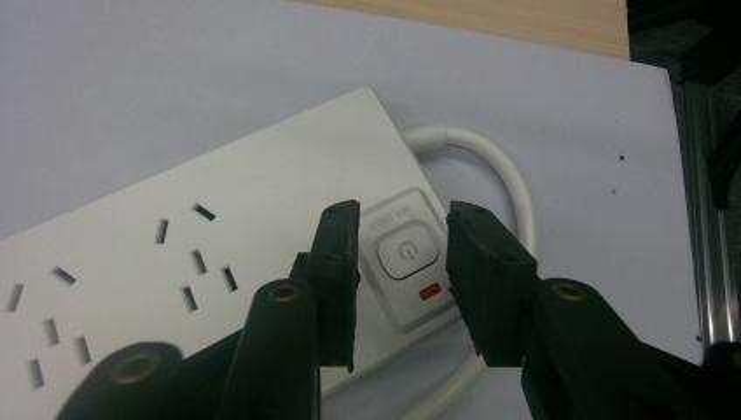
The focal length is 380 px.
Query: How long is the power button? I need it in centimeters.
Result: 1.8 centimetres
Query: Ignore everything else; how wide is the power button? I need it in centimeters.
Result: 1.3 centimetres
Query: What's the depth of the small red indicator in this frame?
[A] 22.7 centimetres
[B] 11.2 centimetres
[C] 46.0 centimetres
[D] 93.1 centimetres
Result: [B] 11.2 centimetres
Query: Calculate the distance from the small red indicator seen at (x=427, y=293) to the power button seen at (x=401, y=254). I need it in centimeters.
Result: 1.4 centimetres
